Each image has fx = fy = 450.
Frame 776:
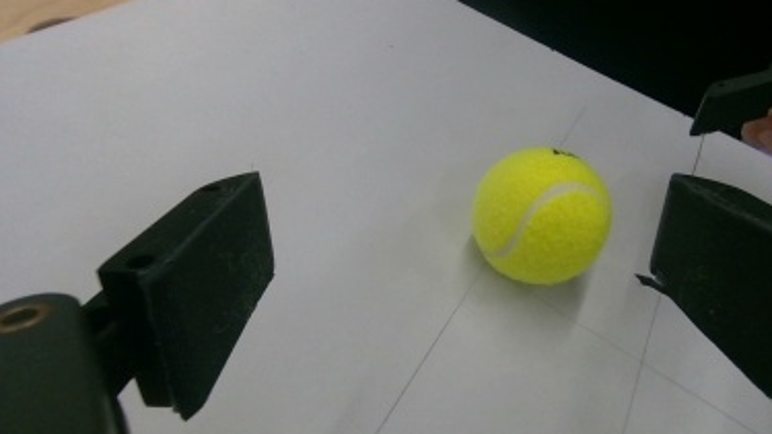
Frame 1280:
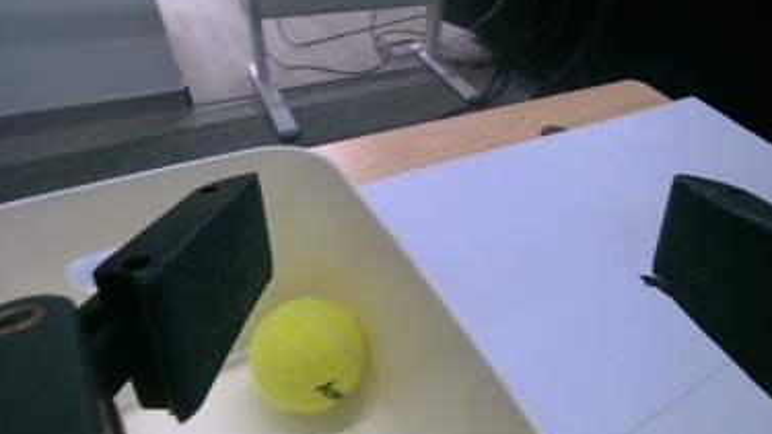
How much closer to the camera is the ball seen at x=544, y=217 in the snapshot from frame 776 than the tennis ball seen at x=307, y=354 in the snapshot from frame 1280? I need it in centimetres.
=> 5.3
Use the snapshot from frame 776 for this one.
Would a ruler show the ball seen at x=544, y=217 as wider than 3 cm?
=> Yes
